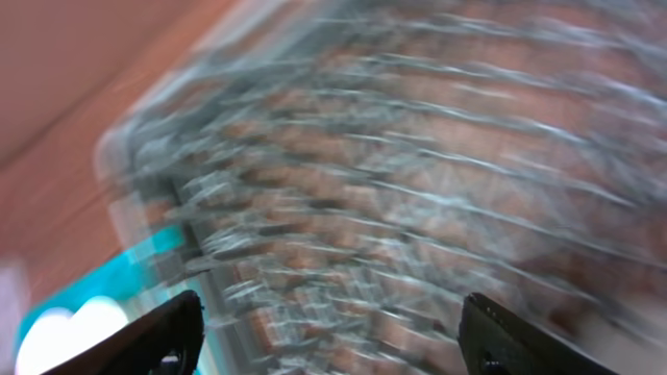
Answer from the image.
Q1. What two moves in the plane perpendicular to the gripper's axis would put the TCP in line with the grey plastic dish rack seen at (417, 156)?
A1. Shift 7.8 cm right and 3.3 cm down.

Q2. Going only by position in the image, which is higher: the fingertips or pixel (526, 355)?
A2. The fingertips are higher in the image.

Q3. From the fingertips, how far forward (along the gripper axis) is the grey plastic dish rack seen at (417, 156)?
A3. 22.2 cm ahead.

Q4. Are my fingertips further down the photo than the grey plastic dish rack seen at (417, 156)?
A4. Yes.

